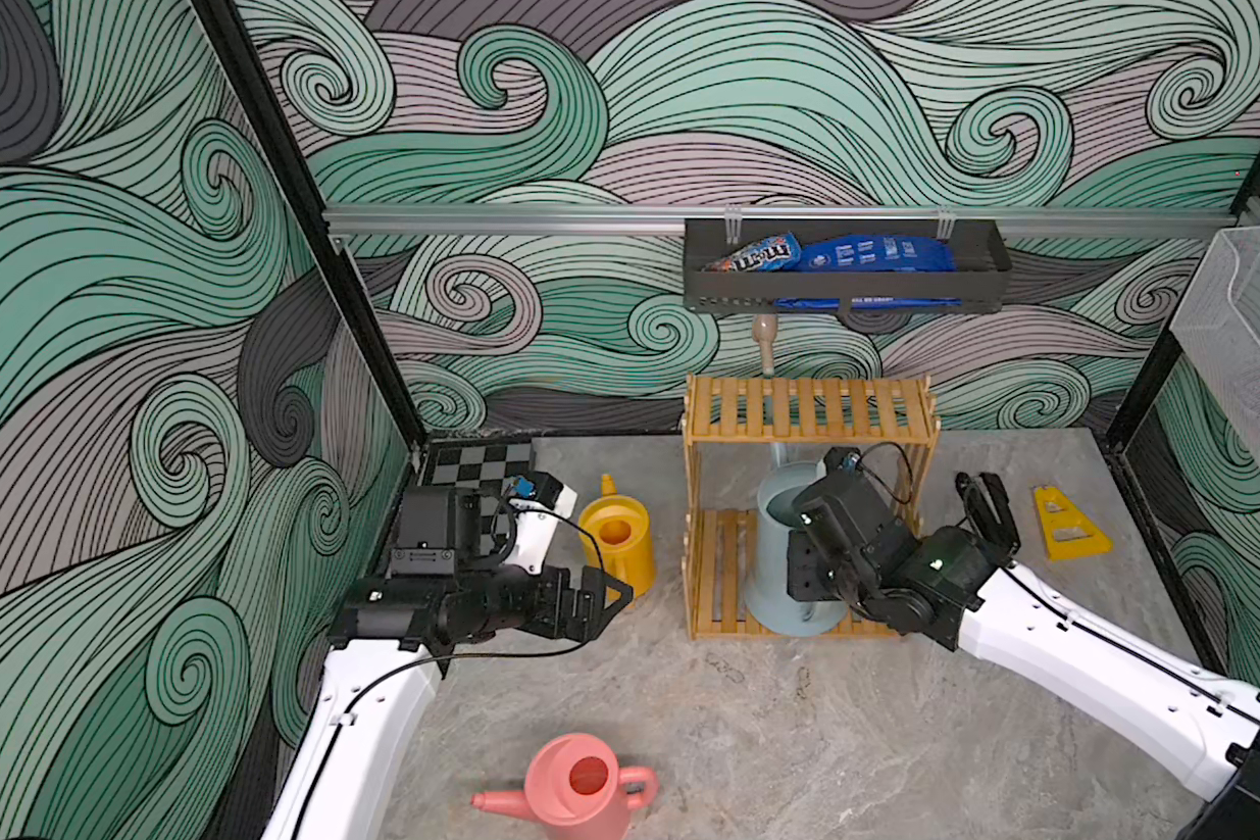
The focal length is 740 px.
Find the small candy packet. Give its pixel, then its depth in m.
(774, 253), 0.934 m
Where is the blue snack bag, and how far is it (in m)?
(847, 253), 0.939 m
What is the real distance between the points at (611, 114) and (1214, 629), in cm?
105.6
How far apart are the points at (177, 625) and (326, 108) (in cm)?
60.8
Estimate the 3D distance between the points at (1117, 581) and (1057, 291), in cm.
42.3
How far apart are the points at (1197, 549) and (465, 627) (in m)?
1.019
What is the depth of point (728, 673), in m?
0.960
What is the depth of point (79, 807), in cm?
63.4
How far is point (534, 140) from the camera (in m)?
0.913
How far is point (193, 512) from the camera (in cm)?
76.6
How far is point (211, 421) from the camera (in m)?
0.801
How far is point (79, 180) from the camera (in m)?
0.638
